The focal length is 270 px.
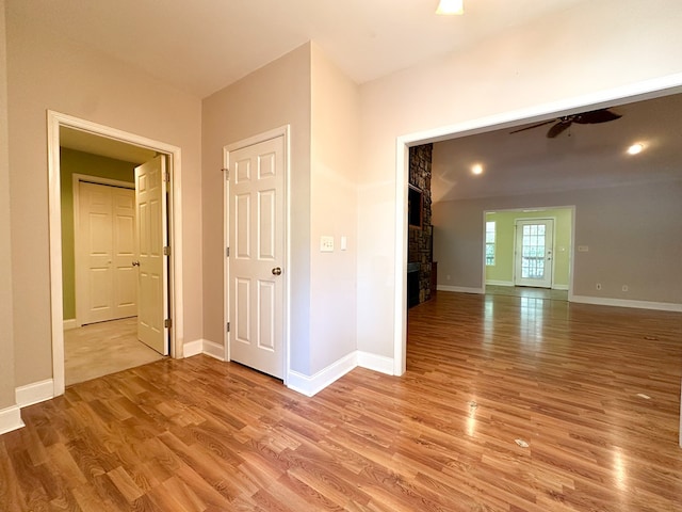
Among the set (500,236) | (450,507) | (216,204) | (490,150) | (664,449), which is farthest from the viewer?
(500,236)

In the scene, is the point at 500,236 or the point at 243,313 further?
the point at 500,236

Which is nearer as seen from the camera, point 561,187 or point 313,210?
point 313,210

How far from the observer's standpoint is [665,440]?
5.35ft

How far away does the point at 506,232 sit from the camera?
8.84 metres

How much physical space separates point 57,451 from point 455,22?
3.67m

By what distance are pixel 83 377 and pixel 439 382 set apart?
3132 millimetres

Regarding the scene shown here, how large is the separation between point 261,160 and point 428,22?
164cm

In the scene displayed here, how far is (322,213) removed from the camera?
2236mm

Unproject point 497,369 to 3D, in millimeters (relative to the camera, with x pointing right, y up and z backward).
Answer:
(1505, -1094, -2615)

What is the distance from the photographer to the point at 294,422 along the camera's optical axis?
1.80 m

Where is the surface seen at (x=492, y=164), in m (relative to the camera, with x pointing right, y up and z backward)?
(3.25, 1.95, -5.80)

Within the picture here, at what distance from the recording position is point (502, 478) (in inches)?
53.4

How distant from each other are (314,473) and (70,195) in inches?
195

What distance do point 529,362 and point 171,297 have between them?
377 cm

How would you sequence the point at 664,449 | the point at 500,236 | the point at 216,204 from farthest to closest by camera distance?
1. the point at 500,236
2. the point at 216,204
3. the point at 664,449

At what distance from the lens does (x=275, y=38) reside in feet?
6.88

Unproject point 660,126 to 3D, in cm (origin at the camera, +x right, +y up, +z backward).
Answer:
(483, 196, -411)

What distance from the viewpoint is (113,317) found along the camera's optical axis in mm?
4340

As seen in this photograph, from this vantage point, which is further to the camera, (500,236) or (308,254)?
(500,236)

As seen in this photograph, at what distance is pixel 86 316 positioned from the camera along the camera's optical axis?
4039mm

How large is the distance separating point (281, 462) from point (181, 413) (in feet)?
2.96

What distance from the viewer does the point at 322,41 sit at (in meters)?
2.12
